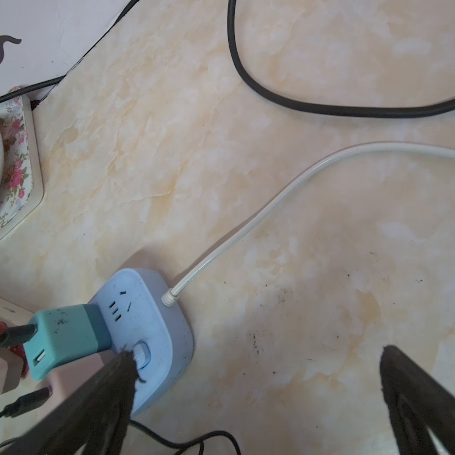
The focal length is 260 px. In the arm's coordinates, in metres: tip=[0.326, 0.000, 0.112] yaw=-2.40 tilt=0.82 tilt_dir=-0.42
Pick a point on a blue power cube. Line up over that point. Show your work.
Blue power cube: pixel (148, 334)
Going straight down, the gripper lands at: (314, 331)
Error right in the picture ≈ -0.124 m
Error up in the picture ≈ -0.006 m
Picture right, in the arm's axes = (cos(yaw), sin(yaw)) = (cos(-2.40), sin(-2.40)) = (-0.737, -0.675)
Picture up, in the arm's axes = (-sin(yaw), cos(yaw)) = (0.675, -0.737)
Move = error right × picture right + error up × picture up = -0.124 × (-0.737, -0.675) + (-0.006) × (0.675, -0.737) = (0.087, 0.088) m
New position = tip + move = (0.326, 0.000) + (0.087, 0.088) = (0.413, 0.088) m
Distance to move = √(0.087² + 0.088²) = 0.124 m
Lined up to begin with (within 0.02 m)? 0.124 ≥ 0.02, so no
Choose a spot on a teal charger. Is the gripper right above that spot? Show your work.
Teal charger: pixel (65, 339)
Going straight down, the gripper lands at: (314, 331)
Error right in the picture ≈ -0.165 m
Error up in the picture ≈ -0.008 m
Picture right, in the arm's axes = (cos(yaw), sin(yaw)) = (cos(-2.40), sin(-2.40)) = (-0.737, -0.675)
Picture up, in the arm's axes = (-sin(yaw), cos(yaw)) = (0.675, -0.737)
Move = error right × picture right + error up × picture up = -0.165 × (-0.737, -0.675) + (-0.008) × (0.675, -0.737) = (0.116, 0.117) m
New position = tip + move = (0.326, 0.000) + (0.116, 0.117) = (0.442, 0.117) m
Distance to move = √(0.116² + 0.117²) = 0.165 m
Lined up (within 0.02 m)? 0.165 ≥ 0.02, so no
